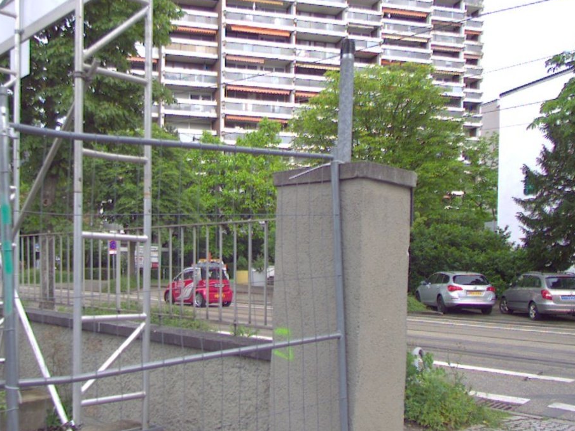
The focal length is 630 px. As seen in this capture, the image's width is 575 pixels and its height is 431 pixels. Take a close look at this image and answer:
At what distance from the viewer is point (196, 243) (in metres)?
4.35

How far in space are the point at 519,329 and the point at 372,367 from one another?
11.7 meters

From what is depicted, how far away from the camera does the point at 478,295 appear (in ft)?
75.4

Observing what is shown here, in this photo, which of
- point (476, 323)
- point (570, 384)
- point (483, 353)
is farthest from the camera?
point (476, 323)

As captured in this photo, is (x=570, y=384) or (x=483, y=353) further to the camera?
(x=483, y=353)

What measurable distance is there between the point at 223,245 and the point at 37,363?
106 inches

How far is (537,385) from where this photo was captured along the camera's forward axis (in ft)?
30.9

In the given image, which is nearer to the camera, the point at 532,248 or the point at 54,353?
the point at 54,353

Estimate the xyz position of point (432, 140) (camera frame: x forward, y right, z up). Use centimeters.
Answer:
(2837, 595, 297)

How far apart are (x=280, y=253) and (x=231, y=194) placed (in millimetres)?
44668

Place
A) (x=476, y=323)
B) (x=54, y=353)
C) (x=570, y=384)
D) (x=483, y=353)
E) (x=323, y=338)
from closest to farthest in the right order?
(x=54, y=353) → (x=570, y=384) → (x=483, y=353) → (x=323, y=338) → (x=476, y=323)

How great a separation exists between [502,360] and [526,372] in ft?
3.71

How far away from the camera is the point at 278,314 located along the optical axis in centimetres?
355

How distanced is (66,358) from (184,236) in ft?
5.75

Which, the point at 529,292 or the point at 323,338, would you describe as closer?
the point at 323,338

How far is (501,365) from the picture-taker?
1076cm

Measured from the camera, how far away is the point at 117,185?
4030 centimetres

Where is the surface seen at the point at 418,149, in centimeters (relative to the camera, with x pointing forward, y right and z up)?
(2953, 563, 272)

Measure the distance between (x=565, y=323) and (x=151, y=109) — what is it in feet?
60.7

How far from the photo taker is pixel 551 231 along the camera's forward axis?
90.3ft

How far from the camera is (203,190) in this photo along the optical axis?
54.0m

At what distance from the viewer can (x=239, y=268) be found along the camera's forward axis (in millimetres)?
4158

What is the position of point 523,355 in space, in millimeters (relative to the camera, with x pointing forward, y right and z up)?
(12140, 4219, -2468)
